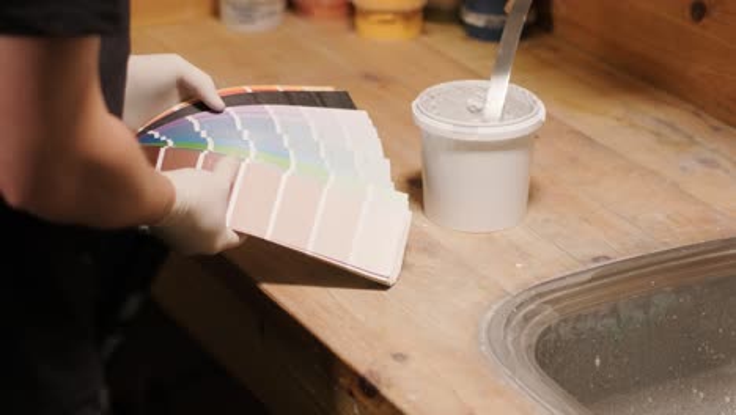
the white plastic bucket @ (475,156) distance from viewpoint: 5.4 feet.
less depth (pixel (540,54) vs the white latex glove @ (164,87)): The white latex glove @ (164,87).
sensor-to-bucket lid @ (469,117) distance: 5.5 feet.
depth at pixel (112,140): 4.5 feet.
real distance the white plastic bucket @ (475,156) to the white latex glove @ (164,87): 1.1 feet.
pixel (620,244) camera range: 5.5 feet.
camera range to pixel (235,260): 5.4 feet.
